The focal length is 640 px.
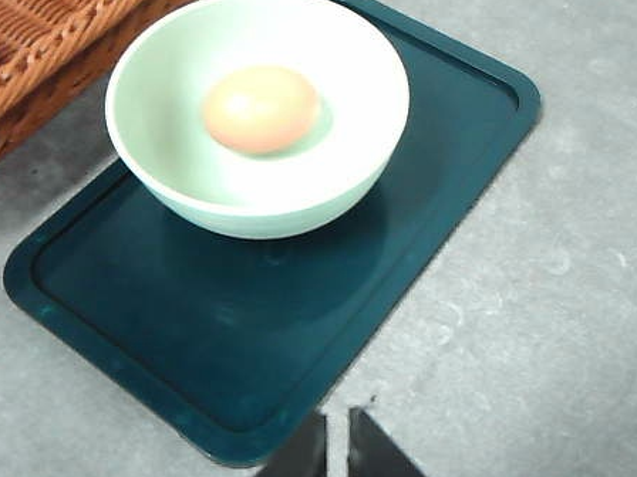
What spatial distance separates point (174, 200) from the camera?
26.5 centimetres

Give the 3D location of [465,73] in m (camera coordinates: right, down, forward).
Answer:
(0.086, -0.096, 0.379)

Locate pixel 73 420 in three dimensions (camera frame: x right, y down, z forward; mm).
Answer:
(-106, 79, 278)

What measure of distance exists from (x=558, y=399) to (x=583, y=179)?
126mm

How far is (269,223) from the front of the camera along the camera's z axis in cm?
26.6

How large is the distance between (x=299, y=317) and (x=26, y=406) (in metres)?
0.125

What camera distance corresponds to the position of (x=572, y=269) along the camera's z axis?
315 millimetres

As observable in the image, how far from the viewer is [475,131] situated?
1.169 feet

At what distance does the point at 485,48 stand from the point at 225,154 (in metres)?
0.175

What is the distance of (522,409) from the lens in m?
0.279

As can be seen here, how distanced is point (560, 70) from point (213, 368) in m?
0.266

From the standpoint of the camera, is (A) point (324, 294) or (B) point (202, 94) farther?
(B) point (202, 94)

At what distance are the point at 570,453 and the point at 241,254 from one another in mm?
176

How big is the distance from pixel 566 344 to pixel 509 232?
0.064 metres

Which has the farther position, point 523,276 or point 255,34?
point 255,34

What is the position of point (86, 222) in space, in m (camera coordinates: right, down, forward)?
(-0.116, -0.008, 0.327)

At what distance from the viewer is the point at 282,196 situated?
327 millimetres

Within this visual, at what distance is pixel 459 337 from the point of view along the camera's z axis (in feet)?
0.975

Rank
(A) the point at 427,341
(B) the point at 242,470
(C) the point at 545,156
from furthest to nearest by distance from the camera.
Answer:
(C) the point at 545,156, (A) the point at 427,341, (B) the point at 242,470

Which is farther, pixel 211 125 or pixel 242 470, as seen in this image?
pixel 211 125

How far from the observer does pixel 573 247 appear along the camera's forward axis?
322 mm

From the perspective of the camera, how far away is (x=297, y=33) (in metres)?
0.333

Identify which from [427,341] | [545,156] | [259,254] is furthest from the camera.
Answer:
[545,156]
